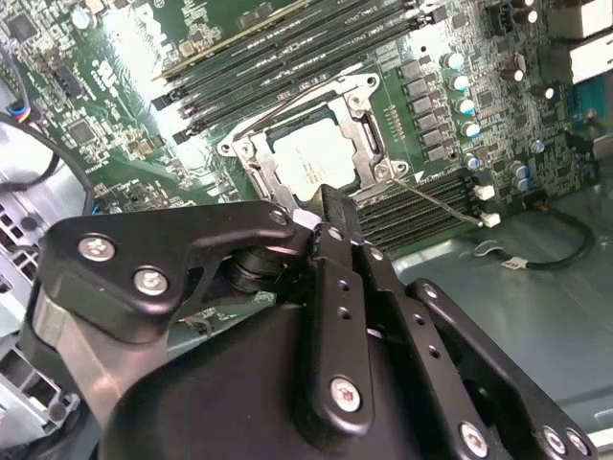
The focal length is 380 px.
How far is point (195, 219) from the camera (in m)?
0.094
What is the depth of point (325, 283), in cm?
9.1
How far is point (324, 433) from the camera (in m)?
0.058
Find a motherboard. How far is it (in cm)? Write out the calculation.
Location: (186, 103)
Edges: (40, 127), (568, 127)
Apparent size = 568 - 40 = 528 px
Actual size ~ 32.5 cm
Distance = focal length * actual size / apparent size = 380 * 32.5 / 528 = 23.4 cm
